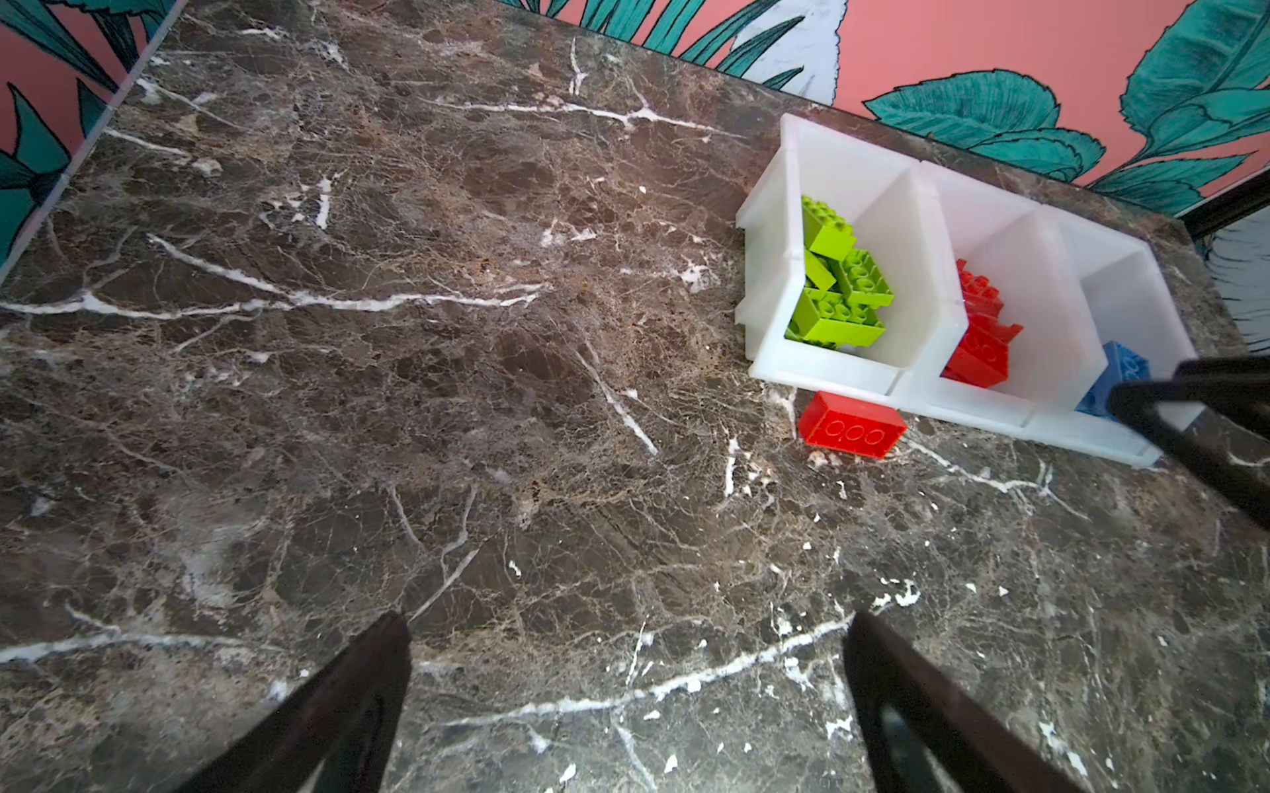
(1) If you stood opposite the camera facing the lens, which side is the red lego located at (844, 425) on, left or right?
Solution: Left.
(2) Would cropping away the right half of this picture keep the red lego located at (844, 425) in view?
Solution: No.
